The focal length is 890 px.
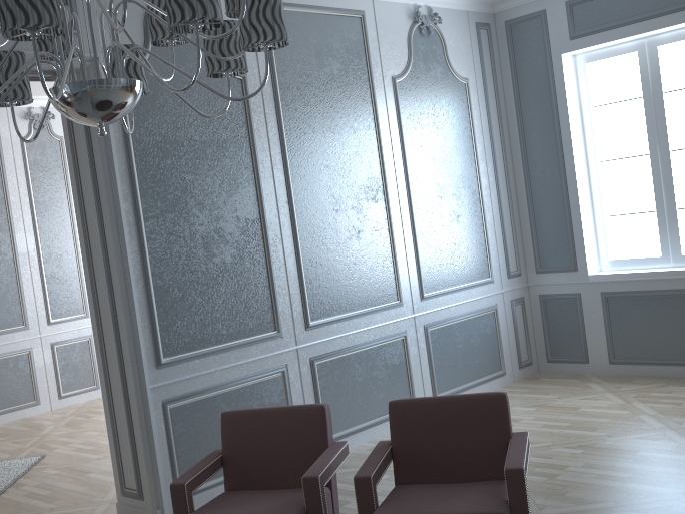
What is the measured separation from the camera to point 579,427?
16.4 ft

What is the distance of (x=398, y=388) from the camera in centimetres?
550

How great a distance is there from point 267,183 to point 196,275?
70 centimetres

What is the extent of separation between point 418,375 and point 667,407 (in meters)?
1.48

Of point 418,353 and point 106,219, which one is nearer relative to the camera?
point 106,219

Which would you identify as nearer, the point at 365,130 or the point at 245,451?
the point at 245,451

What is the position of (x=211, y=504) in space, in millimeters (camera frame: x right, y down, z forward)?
(-486, 920, 3290)

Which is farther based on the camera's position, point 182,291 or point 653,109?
point 653,109

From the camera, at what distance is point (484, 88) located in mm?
6361

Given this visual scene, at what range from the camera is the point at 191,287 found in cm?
443

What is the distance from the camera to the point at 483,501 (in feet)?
9.60

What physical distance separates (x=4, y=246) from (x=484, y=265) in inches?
160

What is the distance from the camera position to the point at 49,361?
7728mm

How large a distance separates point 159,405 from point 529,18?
385cm

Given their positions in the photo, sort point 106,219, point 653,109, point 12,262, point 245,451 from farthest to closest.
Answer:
point 12,262 > point 653,109 > point 106,219 > point 245,451

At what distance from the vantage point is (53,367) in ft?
25.4

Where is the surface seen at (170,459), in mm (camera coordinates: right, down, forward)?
(-831, 979, 4276)

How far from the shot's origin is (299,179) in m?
5.01

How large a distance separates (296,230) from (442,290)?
1.34 m

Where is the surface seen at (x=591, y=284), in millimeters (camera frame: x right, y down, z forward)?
(1738, 189, 6252)

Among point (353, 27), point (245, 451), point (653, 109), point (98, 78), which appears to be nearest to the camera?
point (98, 78)

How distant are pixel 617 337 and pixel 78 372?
463cm

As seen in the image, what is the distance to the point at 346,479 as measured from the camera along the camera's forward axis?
459cm
